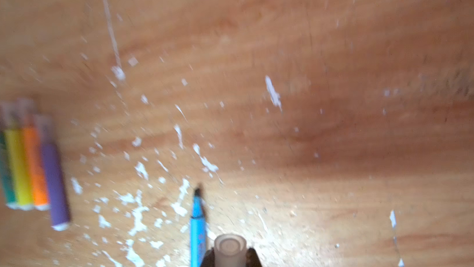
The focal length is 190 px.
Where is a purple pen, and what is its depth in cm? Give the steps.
Position in the image: (45, 127)
Edge pixels: (44, 115), (62, 230)
Span in the image = √((62 - 44)² + (230 - 115)²) = 116 px
Physical span ≈ 13.6 cm
Distance from the camera = focal length × physical span / span in the image = 190 × 13.6 / 116 = 22.3 cm
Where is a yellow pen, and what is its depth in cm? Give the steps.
Position in the image: (14, 135)
Edge pixels: (7, 102), (26, 209)
Span in the image = √((26 - 7)² + (209 - 102)²) = 109 px
Physical span ≈ 13.9 cm
Distance from the camera = focal length × physical span / span in the image = 190 × 13.9 / 109 = 24.2 cm
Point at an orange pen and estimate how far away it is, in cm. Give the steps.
Position in the image: (27, 107)
Edge pixels: (26, 98), (41, 210)
Span in the image = √((41 - 26)² + (210 - 98)²) = 113 px
Physical span ≈ 13.7 cm
Distance from the camera = focal length × physical span / span in the image = 190 × 13.7 / 113 = 23.0 cm
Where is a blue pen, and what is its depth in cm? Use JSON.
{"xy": [197, 217], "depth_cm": 18.8}
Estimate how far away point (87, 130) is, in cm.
23.7
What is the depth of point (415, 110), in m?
0.15
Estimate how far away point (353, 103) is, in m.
0.16
